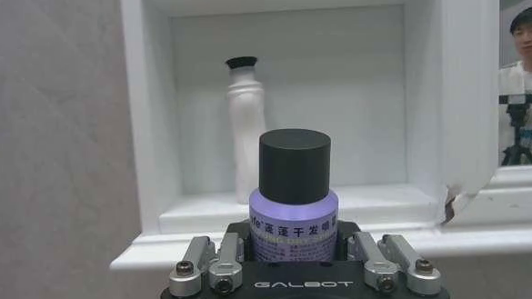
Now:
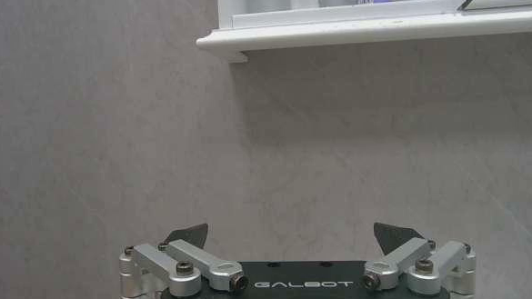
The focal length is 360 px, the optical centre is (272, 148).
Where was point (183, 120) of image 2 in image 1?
[104, 296]
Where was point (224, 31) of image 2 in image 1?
[147, 243]
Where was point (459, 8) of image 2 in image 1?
[438, 225]
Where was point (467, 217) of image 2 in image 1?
out of view
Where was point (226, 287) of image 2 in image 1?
moved
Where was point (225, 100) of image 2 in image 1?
[158, 273]
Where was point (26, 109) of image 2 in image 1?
out of view
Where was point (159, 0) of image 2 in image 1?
[67, 149]
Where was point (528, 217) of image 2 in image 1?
out of view
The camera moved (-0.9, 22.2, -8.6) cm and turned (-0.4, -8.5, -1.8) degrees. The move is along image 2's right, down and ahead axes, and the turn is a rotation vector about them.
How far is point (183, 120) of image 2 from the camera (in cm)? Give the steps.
Match in image 1: (104, 296)
Lens distortion: small
Corrected for the turn = (104, 296) rotated by (0.4, 8.5, 1.8) degrees = (161, 281)
Disparity in y = 281 - 120 = 161 px
Pixels from centre = 281 - 148 = 133 px
Depth = (focal length * move down - pixels from centre * move ahead) / disparity = (360 * 22.2 - 133 * (-8.6)) / 161 = (7992 - (-1143.8)) / 161 = 9135.8 / 161 = 56.7 cm
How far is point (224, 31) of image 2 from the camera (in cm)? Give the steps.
Match in image 1: (147, 243)
Lens distortion: small
Corrected for the turn = (147, 243) rotated by (0.4, 8.5, 1.8) degrees = (202, 234)
Disparity in y = 234 - 31 = 203 px
Pixels from centre = 234 - 148 = 86 px
Depth = (focal length * move down - pixels from centre * move ahead) / disparity = (360 * 22.2 - 86 * (-8.6)) / 203 = (7992 - (-739.6)) / 203 = 8731.6 / 203 = 43.0 cm
